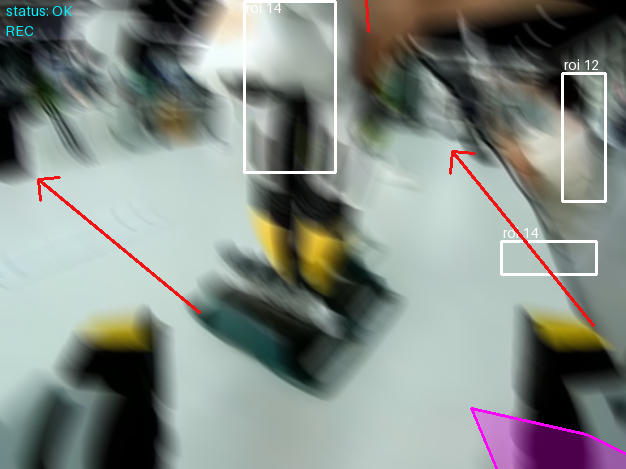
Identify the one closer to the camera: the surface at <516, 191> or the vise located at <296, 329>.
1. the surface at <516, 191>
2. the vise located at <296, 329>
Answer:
2
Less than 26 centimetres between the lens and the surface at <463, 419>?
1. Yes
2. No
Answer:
1
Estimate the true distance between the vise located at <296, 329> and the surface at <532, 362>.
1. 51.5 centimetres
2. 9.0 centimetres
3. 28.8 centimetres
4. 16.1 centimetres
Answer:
4
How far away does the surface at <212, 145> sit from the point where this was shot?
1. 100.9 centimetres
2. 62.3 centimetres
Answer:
1
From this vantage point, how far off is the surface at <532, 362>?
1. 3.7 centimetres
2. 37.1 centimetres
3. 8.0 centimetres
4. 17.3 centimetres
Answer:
3
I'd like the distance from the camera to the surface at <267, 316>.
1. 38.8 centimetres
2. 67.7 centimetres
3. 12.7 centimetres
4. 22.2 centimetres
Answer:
4
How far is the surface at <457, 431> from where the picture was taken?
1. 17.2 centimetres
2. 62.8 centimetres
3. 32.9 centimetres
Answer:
1
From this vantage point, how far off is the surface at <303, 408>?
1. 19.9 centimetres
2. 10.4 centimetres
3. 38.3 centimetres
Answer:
1
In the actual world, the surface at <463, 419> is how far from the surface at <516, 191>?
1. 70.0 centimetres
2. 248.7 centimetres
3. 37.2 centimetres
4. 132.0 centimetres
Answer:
1
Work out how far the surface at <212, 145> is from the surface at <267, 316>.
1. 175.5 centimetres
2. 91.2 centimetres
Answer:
2
